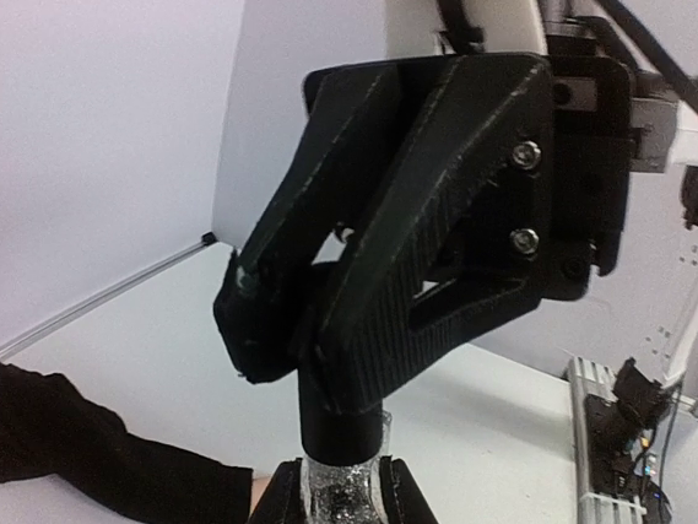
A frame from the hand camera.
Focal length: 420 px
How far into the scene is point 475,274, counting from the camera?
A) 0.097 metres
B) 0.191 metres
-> A
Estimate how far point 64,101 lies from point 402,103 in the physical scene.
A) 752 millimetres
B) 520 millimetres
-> B
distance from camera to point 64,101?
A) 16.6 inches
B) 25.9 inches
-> A
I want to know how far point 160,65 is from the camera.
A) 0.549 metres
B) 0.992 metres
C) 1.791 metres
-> A
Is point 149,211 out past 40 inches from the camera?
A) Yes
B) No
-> B
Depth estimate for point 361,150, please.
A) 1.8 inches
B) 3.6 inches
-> B
